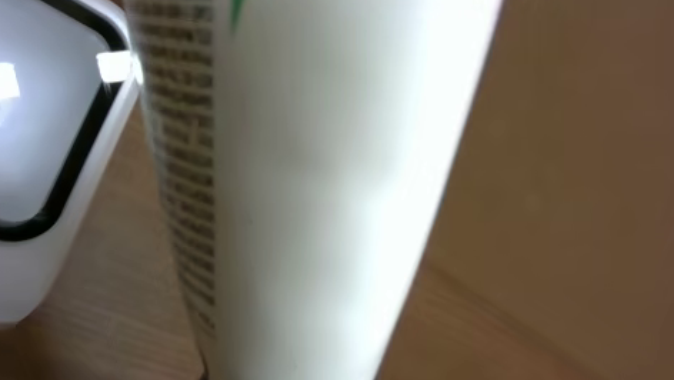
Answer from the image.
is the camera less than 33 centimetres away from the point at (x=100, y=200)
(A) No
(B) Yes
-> B
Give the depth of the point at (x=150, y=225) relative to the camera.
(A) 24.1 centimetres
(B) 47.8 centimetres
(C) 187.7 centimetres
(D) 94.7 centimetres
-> A
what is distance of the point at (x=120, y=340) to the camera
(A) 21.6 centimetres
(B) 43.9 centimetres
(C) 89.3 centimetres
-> A
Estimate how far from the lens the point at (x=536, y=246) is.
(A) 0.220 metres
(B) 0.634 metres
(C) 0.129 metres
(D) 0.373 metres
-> D
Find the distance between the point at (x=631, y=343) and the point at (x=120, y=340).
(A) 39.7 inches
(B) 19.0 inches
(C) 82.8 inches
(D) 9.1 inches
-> B
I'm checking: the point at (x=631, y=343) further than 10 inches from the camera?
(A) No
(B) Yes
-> B
